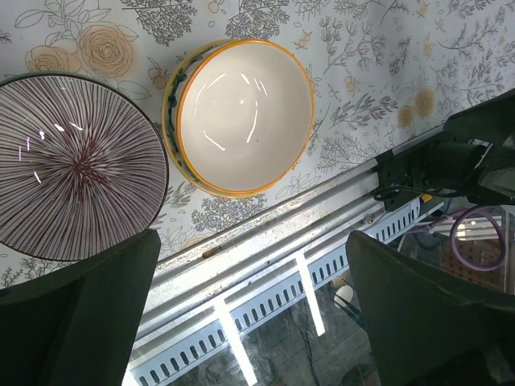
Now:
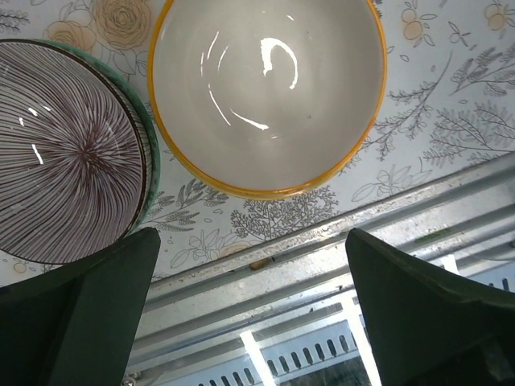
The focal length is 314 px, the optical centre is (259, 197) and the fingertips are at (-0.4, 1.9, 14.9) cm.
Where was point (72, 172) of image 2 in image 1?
[64, 182]
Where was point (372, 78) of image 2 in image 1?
[305, 121]
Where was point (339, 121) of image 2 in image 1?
[284, 146]
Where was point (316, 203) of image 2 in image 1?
[252, 201]
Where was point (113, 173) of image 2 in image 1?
[106, 182]
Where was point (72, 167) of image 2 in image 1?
[64, 178]
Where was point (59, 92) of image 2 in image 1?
[67, 112]
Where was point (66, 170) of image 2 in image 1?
[58, 181]
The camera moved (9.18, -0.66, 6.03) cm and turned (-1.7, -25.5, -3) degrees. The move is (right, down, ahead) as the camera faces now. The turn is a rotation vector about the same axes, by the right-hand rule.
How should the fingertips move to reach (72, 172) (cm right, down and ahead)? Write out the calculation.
Match in image 1: (64, 182)
Lens distortion: small
With the camera's turn undone = (64, 182) rotated by (1.7, 25.5, 3) degrees = (225, 170)
Disparity in x = 225 - 72 = 153 px
Pixels from centre = 225 - 259 = -34 px
Depth = (focal length · move right - pixels from centre · move ahead) / disparity = (314 · 9.18 - (-34) · 6.03) / 153 = (2882.52 - (-205.02)) / 153 = 3087.54 / 153 = 20.2 cm
Right of the camera = (x - centre x) · depth / focal length = (72 - 259) · 20.2 / 314 = -12.0 cm
Down from the camera = (y - centre y) · depth / focal length = (172 - 197) · 20.2 / 314 = -1.6 cm
Offset = (right, down, depth) - fingertips = (-12.0, -1.6, 20.2) - (-0.4, 1.9, 14.9) = (-11.6, -3.5, 5.3) cm
Between the fingers? no
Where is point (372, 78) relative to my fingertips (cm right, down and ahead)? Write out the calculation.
Match in image 1: (305, 121)
Lens distortion: small
With the camera's turn undone = (305, 121) rotated by (1.7, 25.5, 3) degrees = (476, 102)
Disparity in x = 476 - 372 = 104 px
Pixels from centre = 476 - 259 = 217 px
Depth = (focal length · move right - pixels from centre · move ahead) / disparity = (314 · 9.18 - 217 · 6.03) / 104 = (2882.52 - 1308.51) / 104 = 1574.01 / 104 = 15.1 cm
Right of the camera = (x - centre x) · depth / focal length = (372 - 259) · 15.1 / 314 = 5.4 cm
Down from the camera = (y - centre y) · depth / focal length = (78 - 197) · 15.1 / 314 = -5.7 cm
Offset = (right, down, depth) - fingertips = (5.4, -5.7, 15.1) - (-0.4, 1.9, 14.9) = (5.8, -7.6, 0.2) cm
Between the fingers? no
